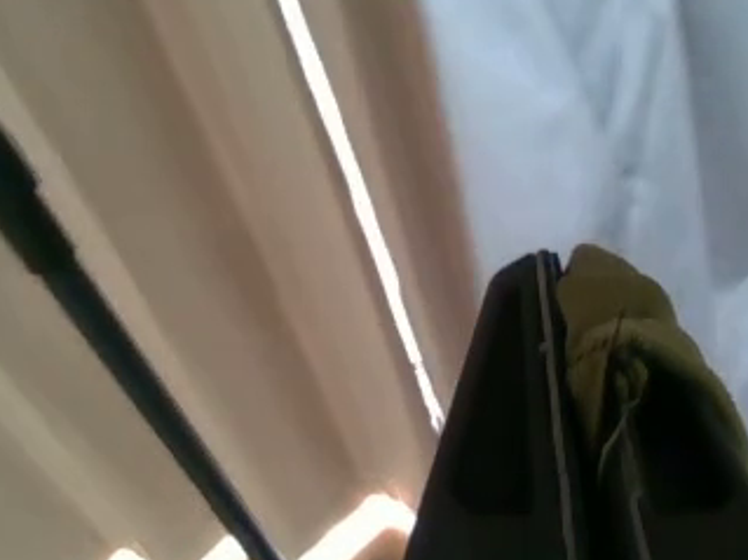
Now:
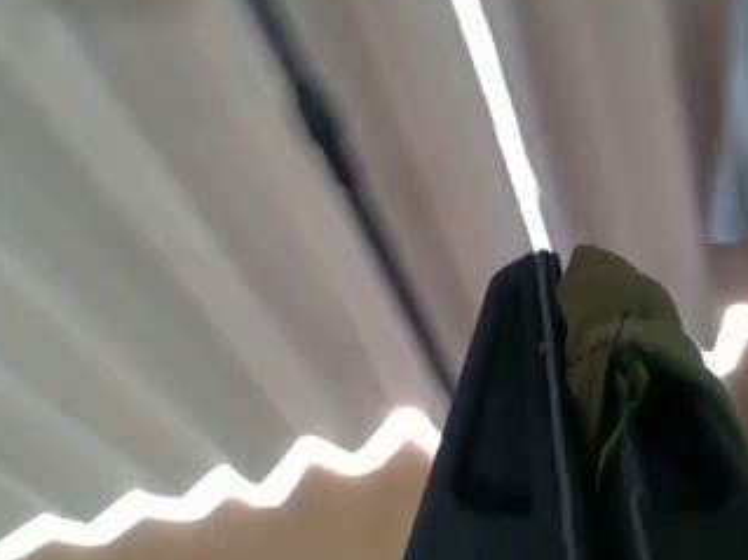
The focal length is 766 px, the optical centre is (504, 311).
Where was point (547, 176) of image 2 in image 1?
[407, 261]
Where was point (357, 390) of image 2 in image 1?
[178, 502]
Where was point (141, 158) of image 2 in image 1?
out of view
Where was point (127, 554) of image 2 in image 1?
out of view
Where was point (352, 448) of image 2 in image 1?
out of view
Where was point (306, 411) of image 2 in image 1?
[111, 526]
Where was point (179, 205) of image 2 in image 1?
out of view
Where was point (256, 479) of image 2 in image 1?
out of view
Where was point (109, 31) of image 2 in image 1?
out of view
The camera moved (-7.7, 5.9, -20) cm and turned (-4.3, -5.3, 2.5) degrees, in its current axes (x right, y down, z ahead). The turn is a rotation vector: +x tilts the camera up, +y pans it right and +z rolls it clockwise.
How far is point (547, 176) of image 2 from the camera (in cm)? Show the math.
Same point in image 1: (407, 261)
Lens distortion: small
Without the rotation = (407, 261) rotated by (4.3, 5.3, -2.5) degrees = (475, 206)
Disparity in x = 475 - 547 = -72 px
Pixels from centre = 475 - 504 = -29 px
Depth = (focal length × move right - pixels from centre × move ahead) / disparity = (766 × (-7.7) - (-29) × (-20)) / (-72) = (-5898.2 - 580) / (-72) = -6478.2 / (-72) = 90.0 cm
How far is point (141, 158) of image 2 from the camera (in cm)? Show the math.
Same point in image 1: out of view, so can't triangulate
Depth by eye ≈ 82.2 cm
